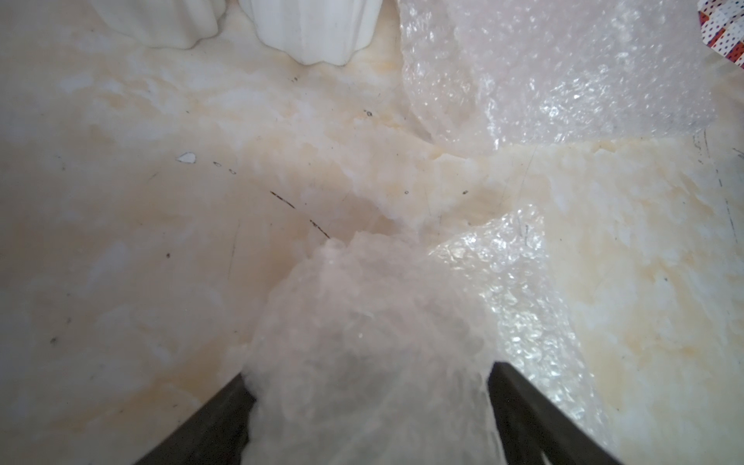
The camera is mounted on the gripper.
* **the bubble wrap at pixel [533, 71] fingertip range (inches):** 6.0
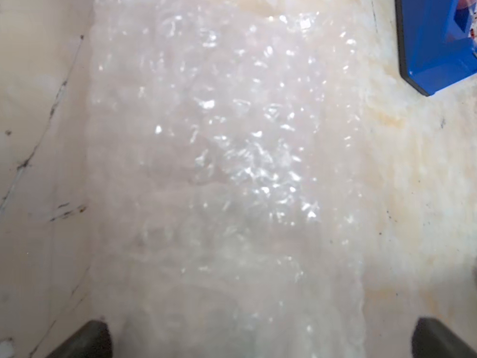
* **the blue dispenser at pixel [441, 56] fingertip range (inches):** 12.3
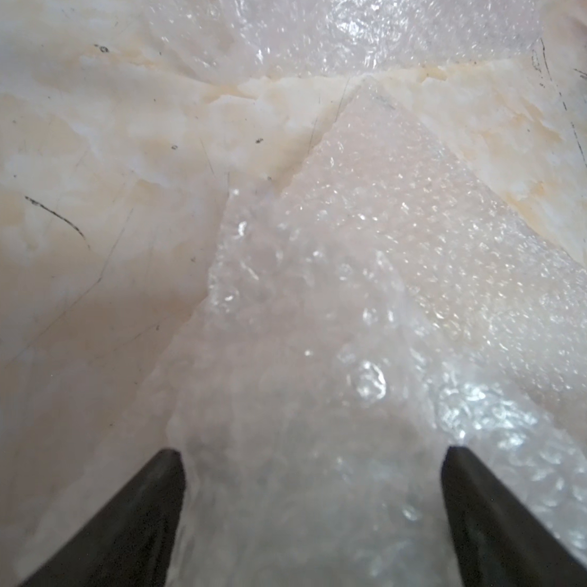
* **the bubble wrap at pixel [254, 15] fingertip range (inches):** 5.8
